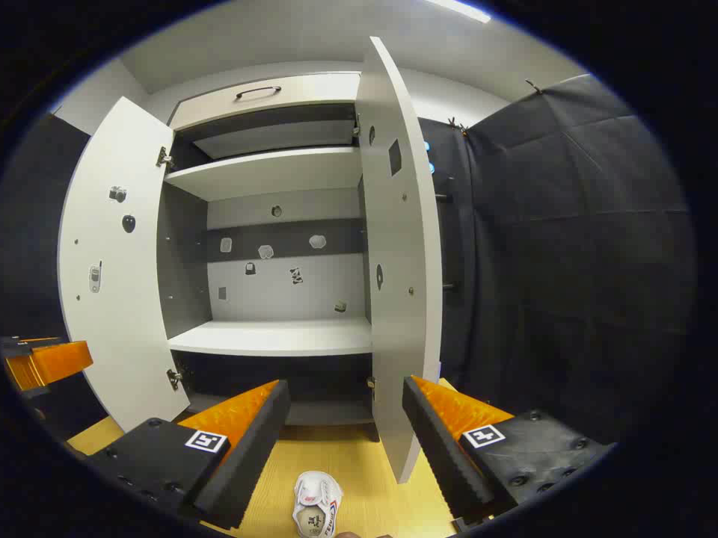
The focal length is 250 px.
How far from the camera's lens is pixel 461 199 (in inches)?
40.52

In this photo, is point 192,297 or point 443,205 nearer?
point 192,297

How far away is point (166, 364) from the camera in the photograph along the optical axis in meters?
0.347

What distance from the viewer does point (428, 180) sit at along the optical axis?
0.541ft

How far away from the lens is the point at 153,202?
1.149 ft

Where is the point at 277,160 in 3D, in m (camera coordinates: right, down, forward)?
(-0.174, -0.276, 0.456)

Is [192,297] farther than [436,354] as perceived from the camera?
Yes

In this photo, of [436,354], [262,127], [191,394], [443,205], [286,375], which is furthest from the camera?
[443,205]

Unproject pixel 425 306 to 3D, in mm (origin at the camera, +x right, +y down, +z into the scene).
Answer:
(49, 31, 167)

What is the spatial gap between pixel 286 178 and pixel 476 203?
35.33 inches

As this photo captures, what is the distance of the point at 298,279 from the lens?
0.688 meters

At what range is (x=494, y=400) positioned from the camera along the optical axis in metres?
0.804

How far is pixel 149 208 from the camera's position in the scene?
13.37 inches

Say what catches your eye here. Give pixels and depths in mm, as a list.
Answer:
- cabinet (271, 336): 488 mm

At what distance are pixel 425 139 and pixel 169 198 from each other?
3.721 feet

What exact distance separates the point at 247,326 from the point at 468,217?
1049mm

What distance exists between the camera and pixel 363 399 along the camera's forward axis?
49.3cm

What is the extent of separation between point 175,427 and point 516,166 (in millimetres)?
1166
